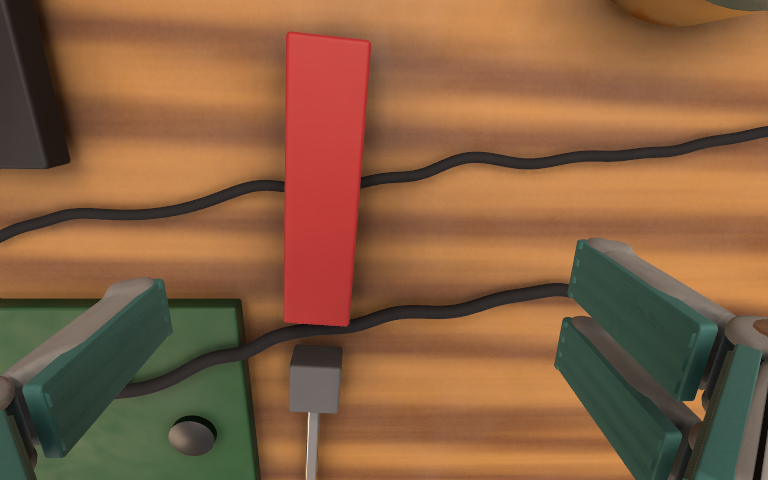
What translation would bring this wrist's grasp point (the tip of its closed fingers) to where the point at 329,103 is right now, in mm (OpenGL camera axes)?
(-19, 78, -52)

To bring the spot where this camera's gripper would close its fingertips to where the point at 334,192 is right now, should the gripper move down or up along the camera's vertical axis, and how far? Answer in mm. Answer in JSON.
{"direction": "up", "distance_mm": 42}

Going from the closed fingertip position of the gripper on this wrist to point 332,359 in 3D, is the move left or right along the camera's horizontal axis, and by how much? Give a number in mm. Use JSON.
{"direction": "left", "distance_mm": 26}

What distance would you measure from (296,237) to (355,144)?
0.053 meters

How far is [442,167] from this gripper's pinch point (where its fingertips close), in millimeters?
115

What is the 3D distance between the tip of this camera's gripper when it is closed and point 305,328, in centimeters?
12.3

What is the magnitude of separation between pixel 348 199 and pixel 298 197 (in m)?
0.023

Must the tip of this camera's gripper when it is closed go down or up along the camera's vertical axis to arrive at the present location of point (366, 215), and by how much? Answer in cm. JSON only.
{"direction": "up", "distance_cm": 3.4}

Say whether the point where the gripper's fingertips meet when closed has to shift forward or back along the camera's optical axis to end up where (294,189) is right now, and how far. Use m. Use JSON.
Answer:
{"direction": "forward", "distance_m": 0.066}

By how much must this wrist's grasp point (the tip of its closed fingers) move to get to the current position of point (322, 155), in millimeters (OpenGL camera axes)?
(-23, 58, -60)

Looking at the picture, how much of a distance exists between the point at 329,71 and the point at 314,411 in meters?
0.192

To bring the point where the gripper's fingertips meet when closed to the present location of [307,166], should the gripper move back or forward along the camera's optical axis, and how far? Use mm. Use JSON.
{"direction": "forward", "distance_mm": 62}

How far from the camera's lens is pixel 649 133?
8.87 inches

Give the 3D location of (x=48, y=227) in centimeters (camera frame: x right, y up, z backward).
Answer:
(-18.5, 0.7, -23.2)

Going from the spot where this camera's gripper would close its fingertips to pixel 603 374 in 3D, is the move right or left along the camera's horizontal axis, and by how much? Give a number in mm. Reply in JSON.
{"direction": "right", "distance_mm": 61}

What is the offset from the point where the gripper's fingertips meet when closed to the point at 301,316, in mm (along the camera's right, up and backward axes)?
(-39, -20, -92)

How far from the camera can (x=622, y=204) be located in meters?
0.239

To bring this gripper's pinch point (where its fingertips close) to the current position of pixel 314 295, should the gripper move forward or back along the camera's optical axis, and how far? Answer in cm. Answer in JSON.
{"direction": "forward", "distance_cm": 8.7}

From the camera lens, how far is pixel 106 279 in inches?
9.59

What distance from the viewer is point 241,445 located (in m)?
0.273
